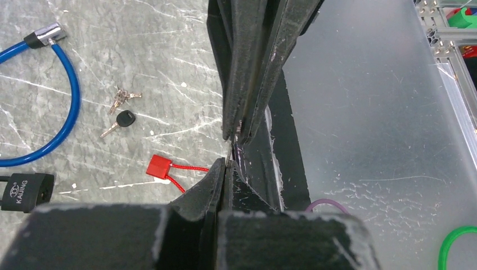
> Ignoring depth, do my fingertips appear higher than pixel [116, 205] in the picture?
Yes.
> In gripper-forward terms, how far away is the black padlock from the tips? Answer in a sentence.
The approach-axis offset between the TCP and the black padlock is 7.3 cm.
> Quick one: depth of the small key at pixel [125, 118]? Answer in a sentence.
The z-distance from the camera to the small key at pixel [125, 118] is 41.2 cm.
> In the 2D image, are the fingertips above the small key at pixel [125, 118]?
No.
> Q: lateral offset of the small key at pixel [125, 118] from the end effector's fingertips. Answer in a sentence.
The left-right offset of the small key at pixel [125, 118] with respect to the end effector is 18.8 cm left.
